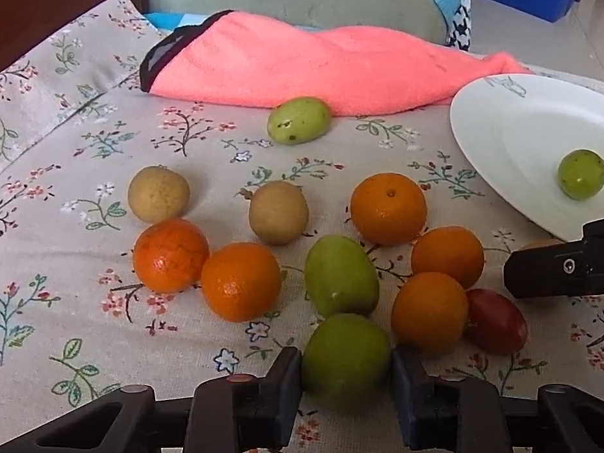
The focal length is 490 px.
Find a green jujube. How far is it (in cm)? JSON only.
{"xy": [345, 360], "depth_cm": 13.7}
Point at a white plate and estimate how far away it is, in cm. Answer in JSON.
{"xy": [512, 143], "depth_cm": 28.8}
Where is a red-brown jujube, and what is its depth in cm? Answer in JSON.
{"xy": [497, 321], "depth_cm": 17.5}
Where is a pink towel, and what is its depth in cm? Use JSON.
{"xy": [324, 66], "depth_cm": 30.0}
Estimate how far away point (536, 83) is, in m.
0.34
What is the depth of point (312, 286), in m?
0.18
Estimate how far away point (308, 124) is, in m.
0.26
